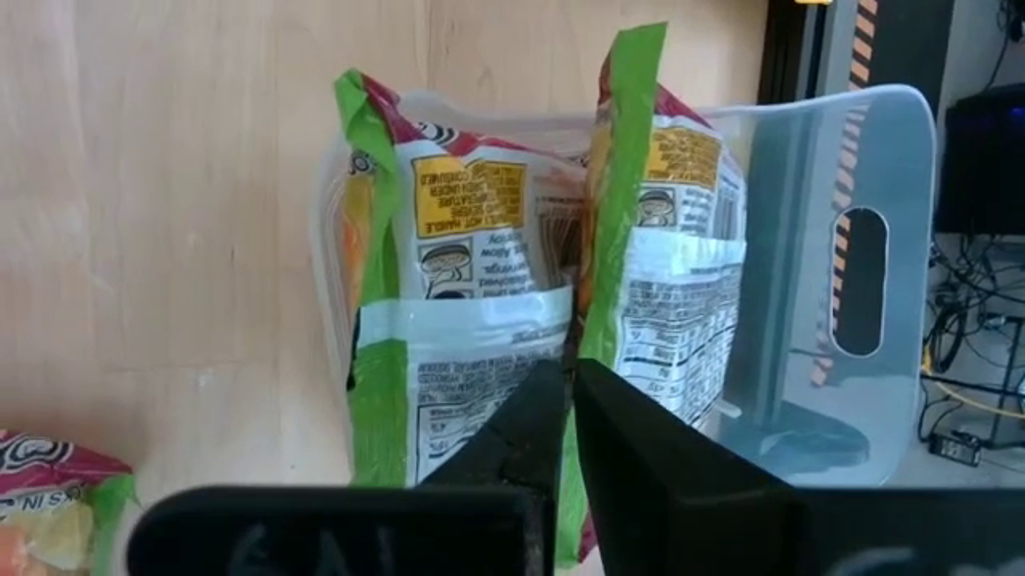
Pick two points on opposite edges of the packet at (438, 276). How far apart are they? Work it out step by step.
Real size ~ 4.5 cm
Endpoints: (348, 277), (566, 275)
Apparent size = sqrt((566 - 348)**2 + (277 - 275)**2) = 218 px
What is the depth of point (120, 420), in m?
0.149
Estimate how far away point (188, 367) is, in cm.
15.4
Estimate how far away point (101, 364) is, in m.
0.145
